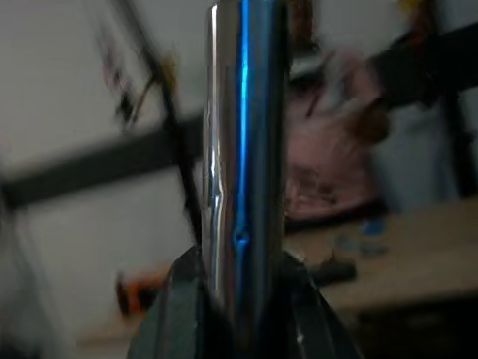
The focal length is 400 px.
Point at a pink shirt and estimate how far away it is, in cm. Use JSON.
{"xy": [325, 144], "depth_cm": 110.5}
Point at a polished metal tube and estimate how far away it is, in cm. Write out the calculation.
Pixel: (242, 217)
Endpoints: (204, 171), (282, 173)
Apparent span = √((282 - 204)² + (173 - 171)²) = 78 px
Actual span ≈ 1.6 cm
Depth = focal length · actual span / apparent span = 400 · 1.6 / 78 = 8.2 cm
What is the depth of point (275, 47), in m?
0.077
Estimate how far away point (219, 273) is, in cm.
7.8
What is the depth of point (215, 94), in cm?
7.9
